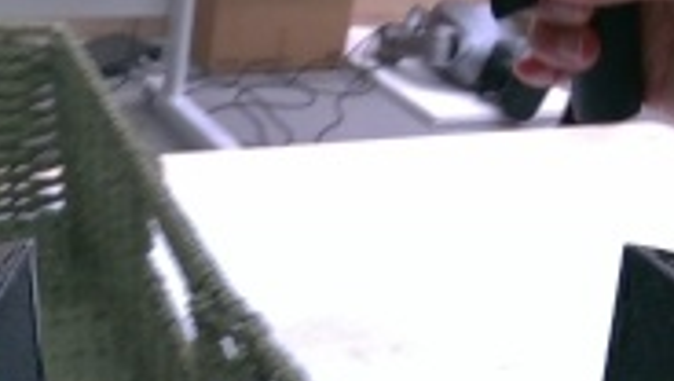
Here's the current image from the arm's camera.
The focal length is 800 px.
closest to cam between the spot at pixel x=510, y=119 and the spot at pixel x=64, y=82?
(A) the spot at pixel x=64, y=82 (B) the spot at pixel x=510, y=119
(A) the spot at pixel x=64, y=82
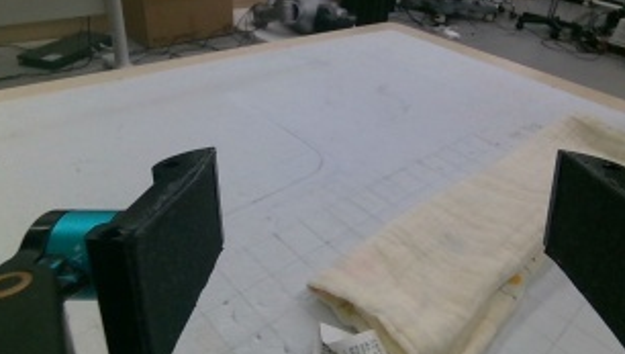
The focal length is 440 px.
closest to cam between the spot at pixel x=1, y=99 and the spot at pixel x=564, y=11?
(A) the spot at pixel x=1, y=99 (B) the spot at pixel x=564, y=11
(A) the spot at pixel x=1, y=99
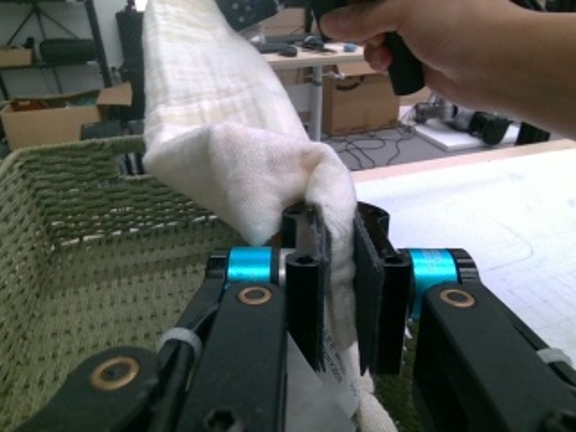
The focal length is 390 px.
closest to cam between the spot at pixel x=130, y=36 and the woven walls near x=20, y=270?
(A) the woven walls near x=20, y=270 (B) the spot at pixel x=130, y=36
(A) the woven walls near x=20, y=270
